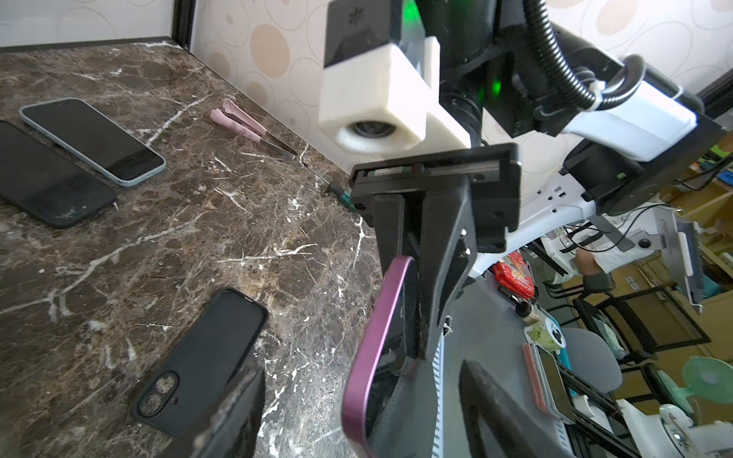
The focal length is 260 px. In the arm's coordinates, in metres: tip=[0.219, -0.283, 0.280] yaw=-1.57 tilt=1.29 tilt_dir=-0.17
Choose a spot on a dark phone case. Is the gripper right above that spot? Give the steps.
Dark phone case: pixel (204, 360)
Where the gripper would land: (361, 377)
Error right in the picture ≈ -0.048 m
Error up in the picture ≈ 0.080 m
Picture right, in the arm's axes = (cos(yaw), sin(yaw)) = (cos(-1.57), sin(-1.57)) = (0.001, -1.000)
Picture up, in the arm's axes = (-sin(yaw), cos(yaw)) = (1.000, 0.001)
Move = error right · picture right + error up · picture up = -0.048 · (0.001, -1.000) + 0.080 · (1.000, 0.001) = (0.080, 0.048) m
Target = tip + move = (0.219, -0.283) + (0.080, 0.048) = (0.299, -0.235) m
Length of the move = √(0.080² + 0.048²) = 0.093 m
Lined up (within 0.02 m)? 0.093 ≥ 0.02, so no
